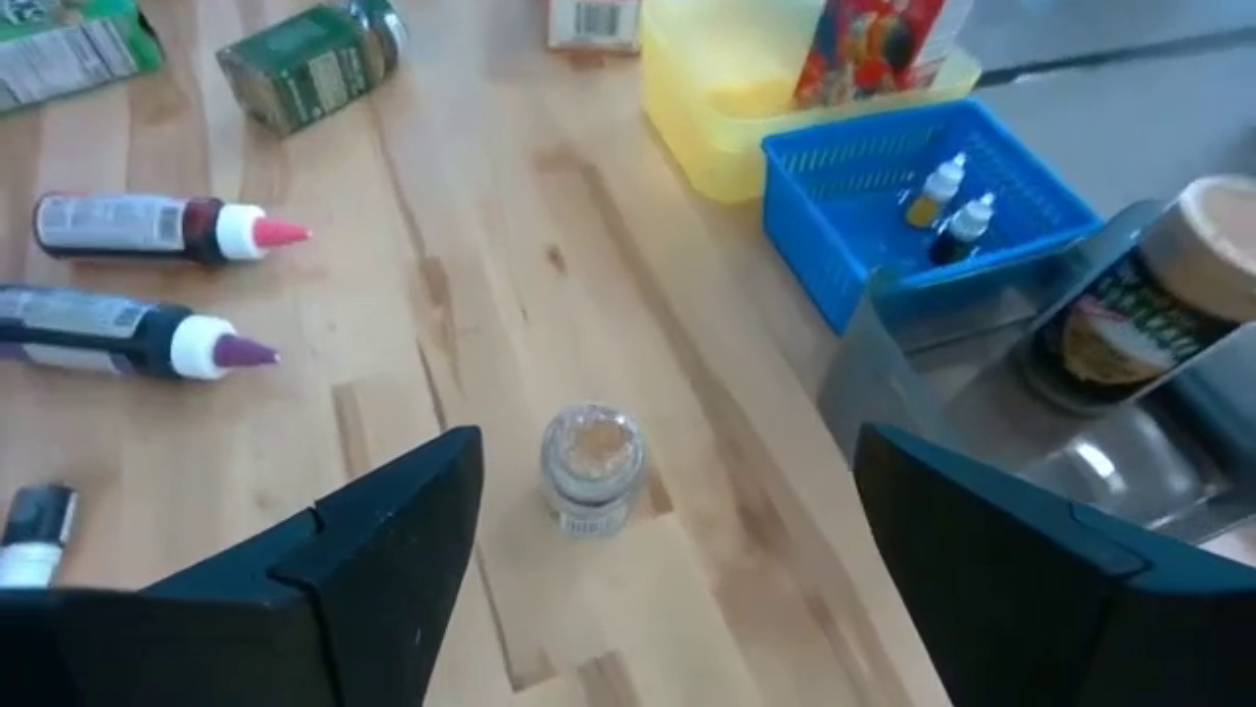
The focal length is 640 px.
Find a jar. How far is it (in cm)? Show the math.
Position in the image: (595, 442)
Endpoints: (542, 470), (642, 470)
Span in pixels = 642 - 542 = 100 px
Physical span ≈ 3.7 cm
Distance = focal length · physical span / span in pixels = 640 · 3.7 / 100 = 23.7 cm
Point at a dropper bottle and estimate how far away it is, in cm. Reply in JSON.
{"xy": [944, 183], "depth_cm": 36.7}
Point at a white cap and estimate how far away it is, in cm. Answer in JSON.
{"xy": [970, 222], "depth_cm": 35.0}
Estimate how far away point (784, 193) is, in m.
0.341
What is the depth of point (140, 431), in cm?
28.0
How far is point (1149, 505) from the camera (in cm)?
30.6
